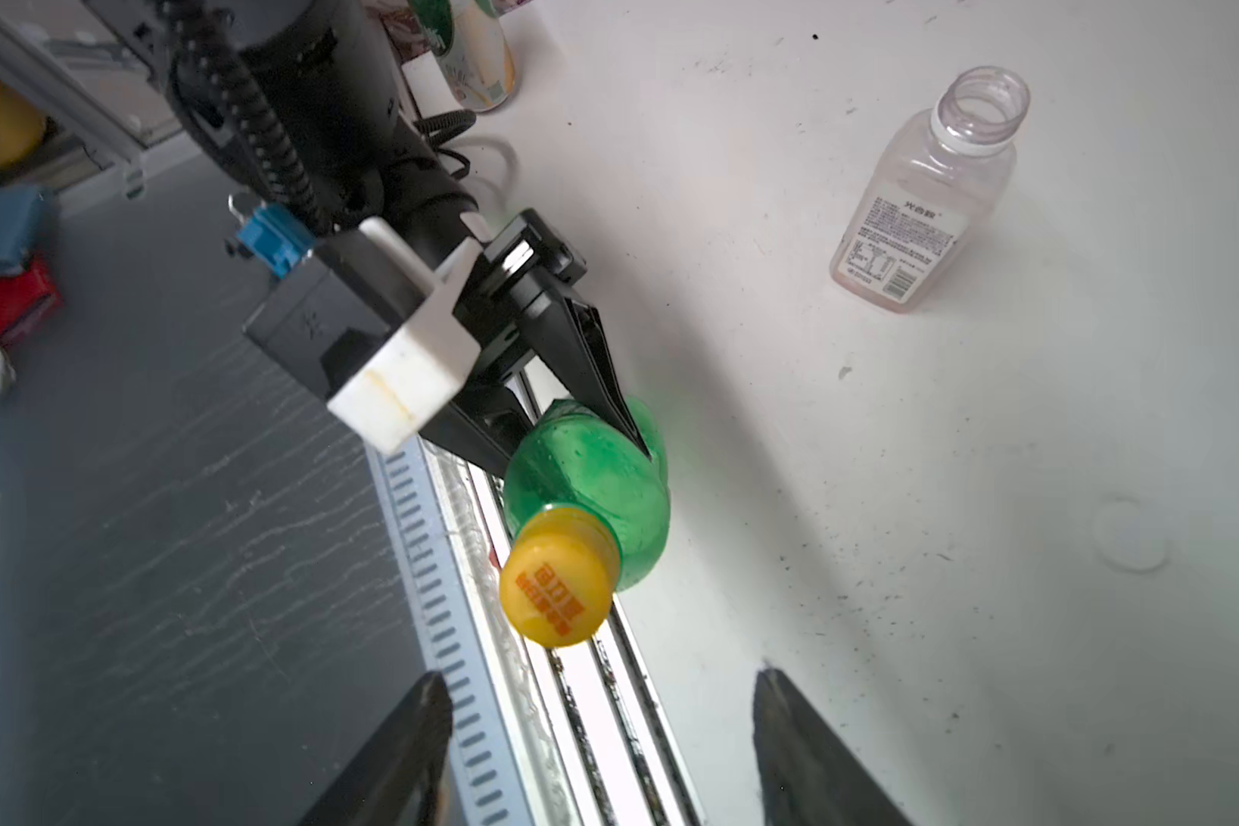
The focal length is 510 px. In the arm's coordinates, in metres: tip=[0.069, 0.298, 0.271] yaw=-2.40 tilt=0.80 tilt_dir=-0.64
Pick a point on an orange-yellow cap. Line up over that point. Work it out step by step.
Orange-yellow cap: pixel (556, 587)
Going straight down, the gripper lands at: (677, 617)
Gap right in the image ≈ -0.016 m
Gap up in the image ≈ 0.018 m
Image right, in the arm's axes = (cos(yaw), sin(yaw)) = (cos(-2.40), sin(-2.40)) = (-0.737, -0.675)
Image up, in the arm's axes = (-sin(yaw), cos(yaw)) = (0.675, -0.737)
Move = gap right * image right + gap up * image up = -0.016 * (-0.737, -0.675) + 0.018 * (0.675, -0.737) = (0.024, -0.002) m
New position = tip + move = (0.069, 0.298) + (0.024, -0.002) = (0.093, 0.296) m
Distance to move = sqrt(0.024^2 + (-0.002)^2) = 0.024 m
Lined up to begin with (within 0.02 m)? 0.024 >= 0.02, so no
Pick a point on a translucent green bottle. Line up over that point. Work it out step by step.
Translucent green bottle: pixel (587, 487)
Going straight down, the gripper lands at: (677, 617)
Gap right in the image ≈ -0.017 m
Gap up in the image ≈ 0.047 m
Image right, in the arm's axes = (cos(yaw), sin(yaw)) = (cos(-2.40), sin(-2.40)) = (-0.737, -0.675)
Image up, in the arm's axes = (-sin(yaw), cos(yaw)) = (0.675, -0.737)
Move = gap right * image right + gap up * image up = -0.017 * (-0.737, -0.675) + 0.047 * (0.675, -0.737) = (0.044, -0.023) m
New position = tip + move = (0.069, 0.298) + (0.044, -0.023) = (0.113, 0.275) m
Distance to move = sqrt(0.044^2 + (-0.023)^2) = 0.050 m
Lined up to begin with (within 0.02 m)? 0.050 >= 0.02, so no
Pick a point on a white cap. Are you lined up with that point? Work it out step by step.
White cap: pixel (1131, 539)
Going straight down, the gripper lands at: (677, 617)
Gap right in the image ≈ 0.285 m
Gap up in the image ≈ 0.047 m
Image right, in the arm's axes = (cos(yaw), sin(yaw)) = (cos(-2.40), sin(-2.40)) = (-0.737, -0.675)
Image up, in the arm's axes = (-sin(yaw), cos(yaw)) = (0.675, -0.737)
Move = gap right * image right + gap up * image up = 0.285 * (-0.737, -0.675) + 0.047 * (0.675, -0.737) = (-0.178, -0.227) m
New position = tip + move = (0.069, 0.298) + (-0.178, -0.227) = (-0.109, 0.071) m
Distance to move = sqrt((-0.178)^2 + (-0.227)^2) = 0.288 m
Lined up (within 0.02 m)? 0.288 >= 0.02, so no
